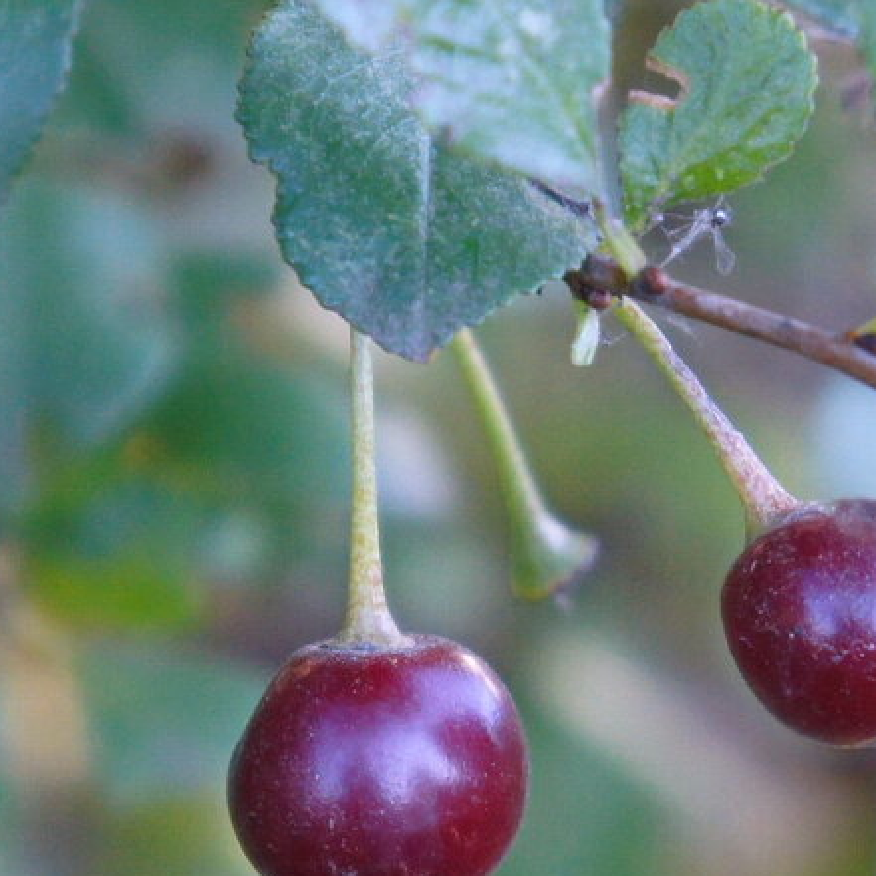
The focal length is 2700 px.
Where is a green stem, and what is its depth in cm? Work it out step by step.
Pixel: (366, 519)
Endpoints: (354, 328), (370, 642)
Apparent span = sqrt((370 - 354)**2 + (642 - 328)**2) = 314 px
Physical span ~ 1.5 cm
Distance from the camera = focal length * physical span / apparent span = 2700 * 1.5 / 314 = 12.9 cm
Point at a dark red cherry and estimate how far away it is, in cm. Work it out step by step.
Pixel: (380, 779)
Endpoints: (245, 847), (515, 712)
Apparent span = sqrt((515 - 245)**2 + (847 - 712)**2) = 302 px
Physical span ~ 1.4 cm
Distance from the camera = focal length * physical span / apparent span = 2700 * 1.4 / 302 = 12.5 cm
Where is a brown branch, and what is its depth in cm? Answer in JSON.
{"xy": [771, 332], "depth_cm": 12.4}
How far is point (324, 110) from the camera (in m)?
0.129
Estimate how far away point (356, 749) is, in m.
0.124
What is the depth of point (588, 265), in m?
0.128
